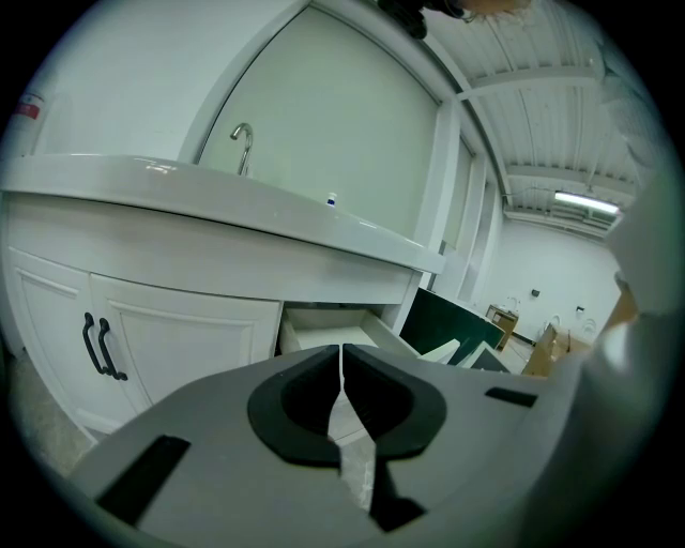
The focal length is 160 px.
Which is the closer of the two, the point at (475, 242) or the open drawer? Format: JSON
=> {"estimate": "open drawer"}
